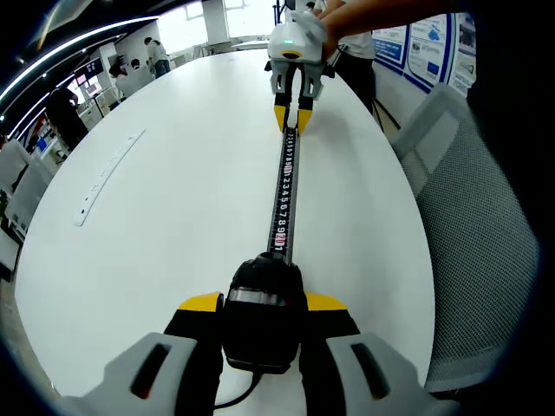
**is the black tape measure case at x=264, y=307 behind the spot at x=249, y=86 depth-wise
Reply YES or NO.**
NO.

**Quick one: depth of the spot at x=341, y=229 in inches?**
It's roughly 7.7 inches from the lens.

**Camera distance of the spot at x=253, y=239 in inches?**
It's roughly 7.5 inches from the lens.

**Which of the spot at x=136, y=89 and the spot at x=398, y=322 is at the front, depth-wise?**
The spot at x=398, y=322 is closer to the camera.

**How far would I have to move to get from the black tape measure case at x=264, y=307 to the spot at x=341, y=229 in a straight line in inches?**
It comes to 5.7 inches.

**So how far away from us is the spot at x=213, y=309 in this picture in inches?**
3.2 inches, roughly.

